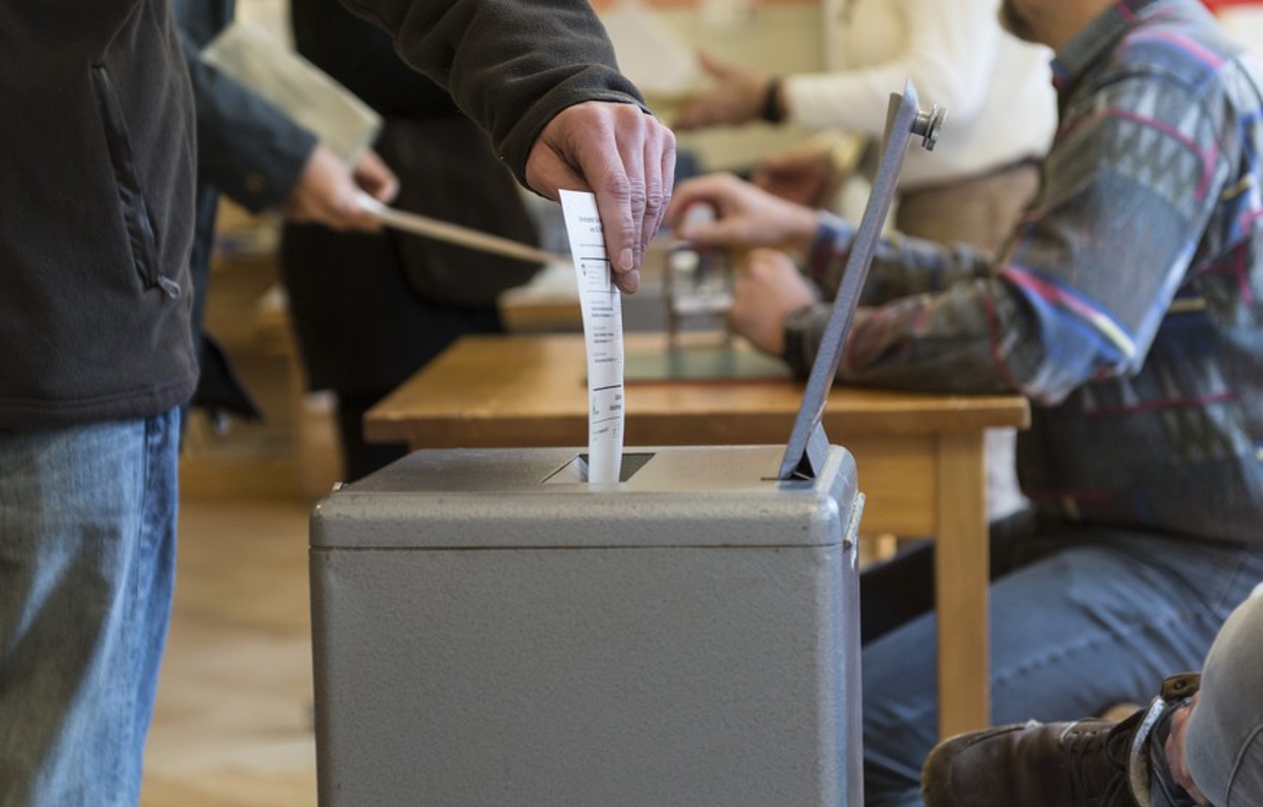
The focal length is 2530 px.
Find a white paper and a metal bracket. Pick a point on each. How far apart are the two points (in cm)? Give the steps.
White paper: at (596, 336), depth ≈ 169.5 cm
Metal bracket: at (852, 281), depth ≈ 171.8 cm
Difference in the image plane ≈ 17.8 cm
Depth difference = 171.8 - 169.5 = 2.3 cm
Distance = √(difference in the image plane² + depth difference²) = √(17.8² + 2.3²) = 17.9 cm
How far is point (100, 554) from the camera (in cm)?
187.9
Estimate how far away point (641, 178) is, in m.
1.743
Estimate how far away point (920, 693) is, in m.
2.408
